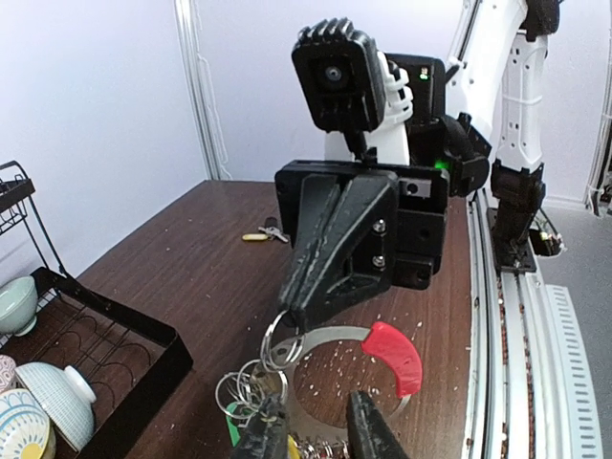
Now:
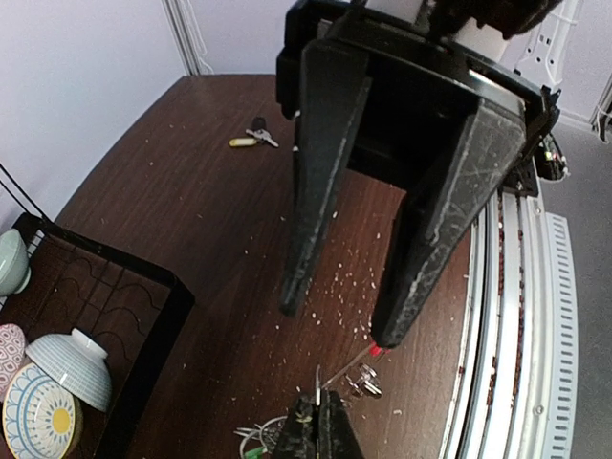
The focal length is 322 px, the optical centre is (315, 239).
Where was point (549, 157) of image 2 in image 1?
[545, 237]
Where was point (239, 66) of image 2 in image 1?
[257, 176]
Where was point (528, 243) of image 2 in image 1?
[530, 314]
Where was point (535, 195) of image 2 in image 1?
[534, 271]
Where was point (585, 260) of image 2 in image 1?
[591, 321]
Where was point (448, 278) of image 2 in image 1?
[449, 351]
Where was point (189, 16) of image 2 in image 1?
[215, 125]
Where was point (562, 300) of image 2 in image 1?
[572, 360]
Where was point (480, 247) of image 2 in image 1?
[482, 324]
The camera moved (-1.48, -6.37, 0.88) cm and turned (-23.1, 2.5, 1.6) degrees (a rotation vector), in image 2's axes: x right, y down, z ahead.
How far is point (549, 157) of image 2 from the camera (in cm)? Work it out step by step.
Match in image 1: (545, 237)
Lens distortion: too large to triangulate
Estimated depth ≈ 44.7 cm
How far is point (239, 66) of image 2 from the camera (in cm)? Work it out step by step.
Match in image 1: (257, 176)
Lens distortion: too large to triangulate
Estimated depth ≈ 74.2 cm
